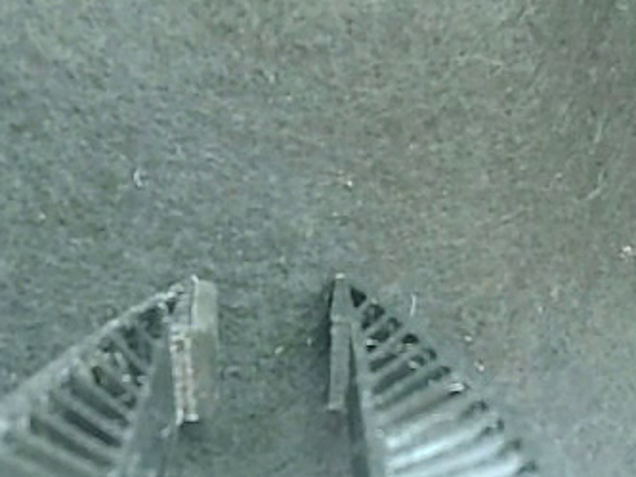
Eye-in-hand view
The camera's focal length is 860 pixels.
Taking depth into account, the surface at (369, 247) and the surface at (4, 290) are 5.3 cm apart.
From where the picture was taken, the surface at (274, 140) is about 12.6 cm away.
Measured from the camera, the surface at (4, 290) is 12.2 cm away.
The Euclidean distance from the surface at (421, 197) to the surface at (69, 367) measures 5.6 cm.
